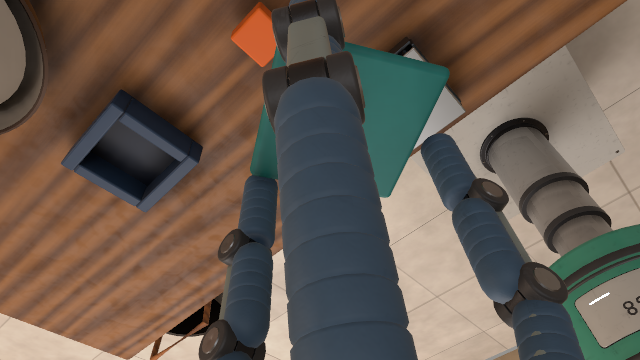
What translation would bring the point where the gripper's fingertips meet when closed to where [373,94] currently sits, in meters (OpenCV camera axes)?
(0.014, -0.016, -0.005)

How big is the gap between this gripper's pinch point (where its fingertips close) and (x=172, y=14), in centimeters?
40.1

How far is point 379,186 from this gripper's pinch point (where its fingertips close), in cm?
4.0

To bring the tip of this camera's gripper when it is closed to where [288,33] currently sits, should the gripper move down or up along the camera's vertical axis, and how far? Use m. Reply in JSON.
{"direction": "up", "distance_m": 0.019}

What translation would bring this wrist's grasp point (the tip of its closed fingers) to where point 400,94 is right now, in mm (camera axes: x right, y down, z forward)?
(25, -17, -4)

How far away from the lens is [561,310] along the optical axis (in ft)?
0.395

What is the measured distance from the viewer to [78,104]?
21.70 inches

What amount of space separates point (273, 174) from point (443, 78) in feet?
0.275

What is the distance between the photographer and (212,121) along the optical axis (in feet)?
1.900

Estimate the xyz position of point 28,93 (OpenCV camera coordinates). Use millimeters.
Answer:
(-346, -103, 500)

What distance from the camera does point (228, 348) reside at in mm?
134

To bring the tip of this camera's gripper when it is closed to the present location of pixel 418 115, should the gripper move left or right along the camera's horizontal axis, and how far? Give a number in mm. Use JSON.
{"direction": "right", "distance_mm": 34}

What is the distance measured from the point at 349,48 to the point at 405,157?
0.058 meters

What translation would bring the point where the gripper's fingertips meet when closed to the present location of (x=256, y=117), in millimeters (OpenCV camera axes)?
(-95, -68, 405)

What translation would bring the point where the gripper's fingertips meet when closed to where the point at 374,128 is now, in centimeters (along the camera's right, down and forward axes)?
(1.5, -0.4, 0.6)

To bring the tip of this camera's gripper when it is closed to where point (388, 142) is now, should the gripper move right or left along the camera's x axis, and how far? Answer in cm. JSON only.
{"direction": "right", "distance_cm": 2.2}

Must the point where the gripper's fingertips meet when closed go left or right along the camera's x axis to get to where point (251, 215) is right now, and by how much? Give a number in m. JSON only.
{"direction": "left", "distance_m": 0.037}

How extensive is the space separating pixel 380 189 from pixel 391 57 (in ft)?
0.216

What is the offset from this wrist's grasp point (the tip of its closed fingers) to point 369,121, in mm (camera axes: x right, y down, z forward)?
(13, -7, 3)

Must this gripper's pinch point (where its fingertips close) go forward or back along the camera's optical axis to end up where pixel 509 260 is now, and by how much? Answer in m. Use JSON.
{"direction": "back", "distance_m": 0.043}
